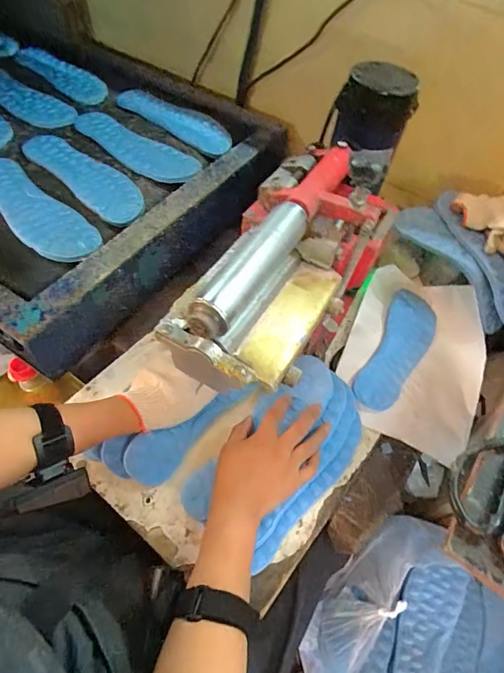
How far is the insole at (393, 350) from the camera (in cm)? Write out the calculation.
Edge pixels: (422, 299), (368, 410)
Real size: about 18.7 cm
Apparent size = sqrt((422 - 368)^2 + (410 - 299)^2) = 123 px
Focal length: about 400 px
Depth = focal length * real size / apparent size = 400 * 18.7 / 123 = 60.8 cm
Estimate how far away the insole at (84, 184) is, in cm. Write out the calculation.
Edge pixels: (36, 136), (137, 217)
Real size: about 20.3 cm
Apparent size = sqrt((137 - 36)^2 + (217 - 136)^2) = 129 px
Depth = focal length * real size / apparent size = 400 * 20.3 / 129 = 62.9 cm
